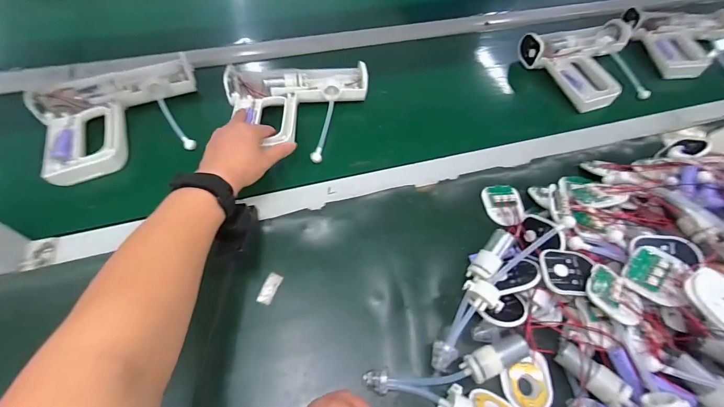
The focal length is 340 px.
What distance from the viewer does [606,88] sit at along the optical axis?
1.852ft

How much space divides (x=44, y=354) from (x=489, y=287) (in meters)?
0.347

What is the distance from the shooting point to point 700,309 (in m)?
0.316

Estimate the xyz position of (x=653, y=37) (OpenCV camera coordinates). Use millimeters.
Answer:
(572, -326, 664)

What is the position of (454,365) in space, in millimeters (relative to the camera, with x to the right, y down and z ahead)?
(95, 165, 345)

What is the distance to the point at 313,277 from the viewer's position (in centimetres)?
38.6

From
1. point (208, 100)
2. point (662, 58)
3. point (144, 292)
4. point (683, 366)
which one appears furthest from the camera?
point (662, 58)

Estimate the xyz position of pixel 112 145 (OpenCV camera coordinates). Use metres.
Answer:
(-0.340, -0.080, 0.461)

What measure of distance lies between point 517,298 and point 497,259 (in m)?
0.046

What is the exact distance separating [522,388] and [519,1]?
1.218m

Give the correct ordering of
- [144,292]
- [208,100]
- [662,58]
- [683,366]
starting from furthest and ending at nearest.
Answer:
[662,58]
[208,100]
[683,366]
[144,292]

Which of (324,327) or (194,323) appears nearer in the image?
(194,323)

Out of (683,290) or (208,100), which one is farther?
(208,100)

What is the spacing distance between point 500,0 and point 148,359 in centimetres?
130.9

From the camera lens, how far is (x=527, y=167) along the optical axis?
48.2 centimetres

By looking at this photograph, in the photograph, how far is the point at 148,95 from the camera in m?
0.513

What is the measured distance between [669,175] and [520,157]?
0.173 meters

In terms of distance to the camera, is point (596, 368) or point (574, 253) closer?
point (596, 368)

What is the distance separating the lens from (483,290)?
13.76 inches

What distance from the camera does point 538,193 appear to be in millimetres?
451

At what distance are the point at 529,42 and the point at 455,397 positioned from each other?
23.56 inches

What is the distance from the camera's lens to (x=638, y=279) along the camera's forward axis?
340 millimetres

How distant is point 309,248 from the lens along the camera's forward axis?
0.401m
